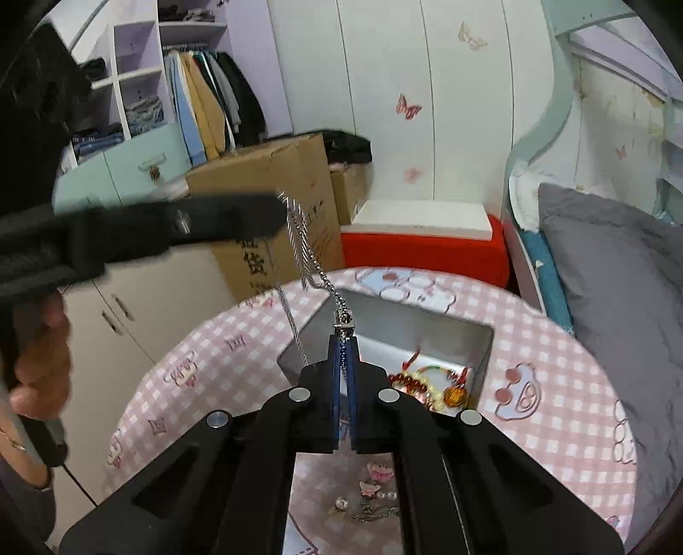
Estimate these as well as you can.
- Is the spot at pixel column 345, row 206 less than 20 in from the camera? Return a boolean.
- False
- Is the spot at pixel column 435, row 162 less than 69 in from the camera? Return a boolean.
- True
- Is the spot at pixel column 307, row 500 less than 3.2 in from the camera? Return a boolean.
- False
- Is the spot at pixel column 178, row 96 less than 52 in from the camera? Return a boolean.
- True
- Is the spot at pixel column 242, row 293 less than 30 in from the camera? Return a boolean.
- False
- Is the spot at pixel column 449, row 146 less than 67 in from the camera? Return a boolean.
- True
